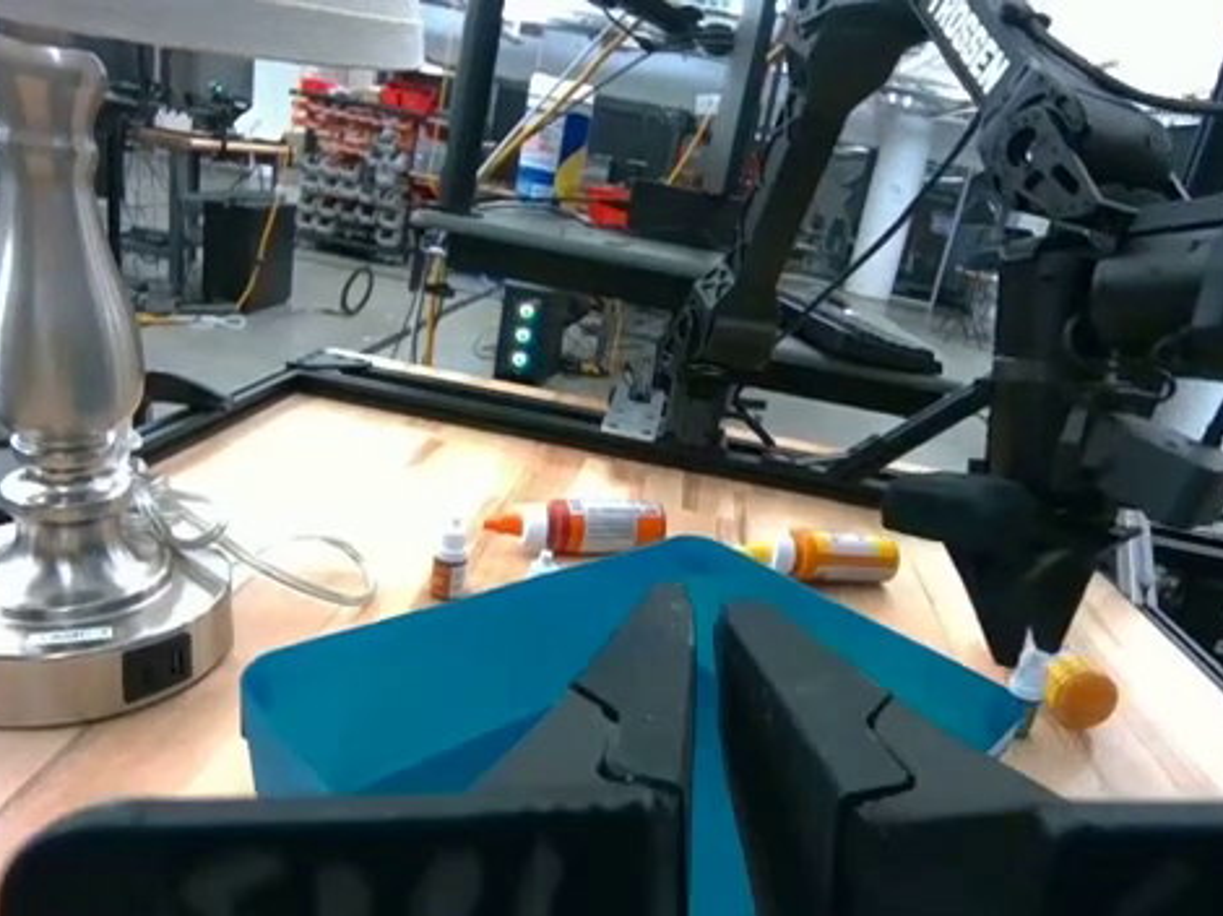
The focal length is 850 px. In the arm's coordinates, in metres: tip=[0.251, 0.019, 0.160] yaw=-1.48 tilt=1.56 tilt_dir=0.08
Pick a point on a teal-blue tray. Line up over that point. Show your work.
Teal-blue tray: pixel (389, 706)
Going straight down, the gripper lands: below the picture
Gap right in the picture ≈ -0.081 m
Gap up in the picture ≈ 0.184 m
Picture right, in the arm's axes = (cos(yaw), sin(yaw)) = (cos(-1.48), sin(-1.48)) = (0.091, -0.996)
Picture up, in the arm's axes = (-sin(yaw), cos(yaw)) = (0.996, 0.091)
Move = gap right × picture right + gap up × picture up = -0.081 × (0.091, -0.996) + 0.184 × (0.996, 0.091) = (0.176, 0.097) m
New position = tip + move = (0.251, 0.019) + (0.176, 0.097) = (0.427, 0.116) m
Distance to move = √(0.176² + 0.097²) = 0.201 m
Lined up before the move (within 0.02 m)? 0.201 ≥ 0.02, so no
